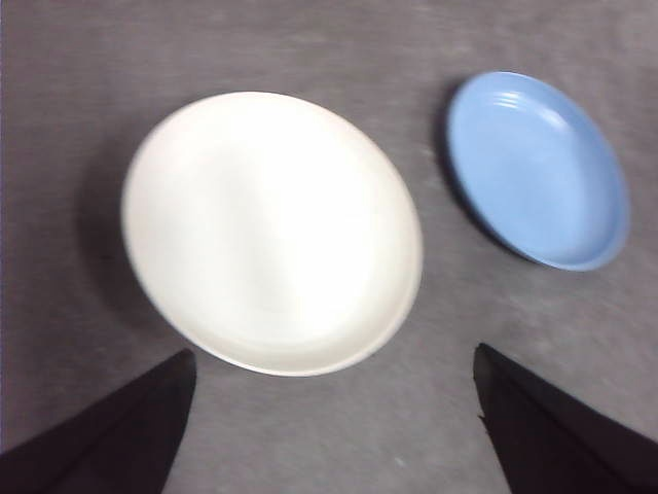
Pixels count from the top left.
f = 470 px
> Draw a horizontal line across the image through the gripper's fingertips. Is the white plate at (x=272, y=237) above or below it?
Above.
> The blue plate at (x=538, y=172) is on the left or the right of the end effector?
Right.
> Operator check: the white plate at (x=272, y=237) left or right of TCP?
Left.
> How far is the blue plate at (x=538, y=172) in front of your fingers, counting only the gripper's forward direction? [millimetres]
352 millimetres.
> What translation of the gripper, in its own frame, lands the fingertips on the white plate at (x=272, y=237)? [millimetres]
Left by 47 millimetres, down by 39 millimetres, forward by 211 millimetres.
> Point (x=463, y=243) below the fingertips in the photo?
No.
